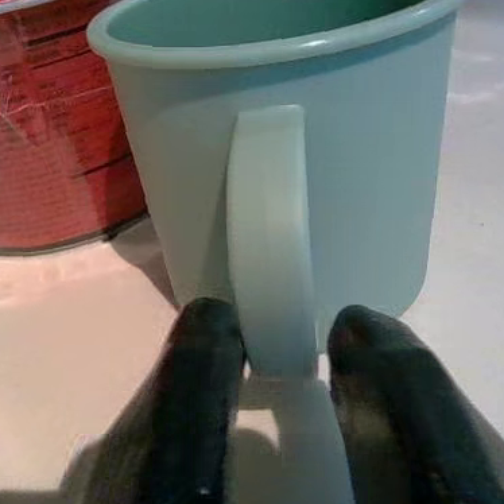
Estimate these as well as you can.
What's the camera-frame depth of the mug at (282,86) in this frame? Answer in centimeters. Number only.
10.1

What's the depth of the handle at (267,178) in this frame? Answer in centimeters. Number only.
9.1

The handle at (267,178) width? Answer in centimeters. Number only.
1.3

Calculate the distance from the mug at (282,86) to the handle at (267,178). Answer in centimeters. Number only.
2.1

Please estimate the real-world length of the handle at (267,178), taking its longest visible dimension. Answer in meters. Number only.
0.049

